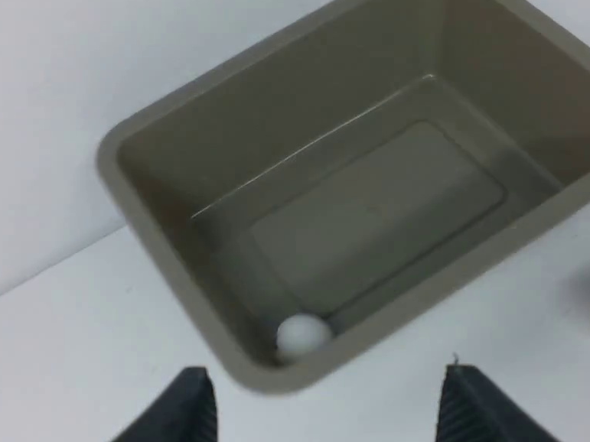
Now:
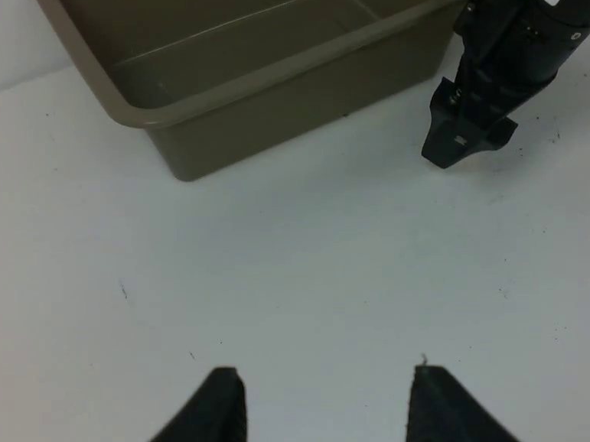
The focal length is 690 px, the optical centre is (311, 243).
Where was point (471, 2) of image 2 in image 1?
moved
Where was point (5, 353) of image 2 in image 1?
out of view
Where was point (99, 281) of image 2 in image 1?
out of view
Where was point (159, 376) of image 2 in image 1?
out of view
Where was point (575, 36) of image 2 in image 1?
moved
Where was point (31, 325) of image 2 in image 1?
out of view
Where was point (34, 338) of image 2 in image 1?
out of view
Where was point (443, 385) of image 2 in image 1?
on the gripper
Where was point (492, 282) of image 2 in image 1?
out of view
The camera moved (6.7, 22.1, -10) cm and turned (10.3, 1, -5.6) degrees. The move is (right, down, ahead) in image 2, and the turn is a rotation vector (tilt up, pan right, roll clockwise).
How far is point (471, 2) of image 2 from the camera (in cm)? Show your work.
Match in image 1: it moved, so can't triangulate
Depth ≈ 39.8 cm
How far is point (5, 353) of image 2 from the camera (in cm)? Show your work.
Match in image 1: out of view, so can't triangulate
Depth ≈ 42.2 cm
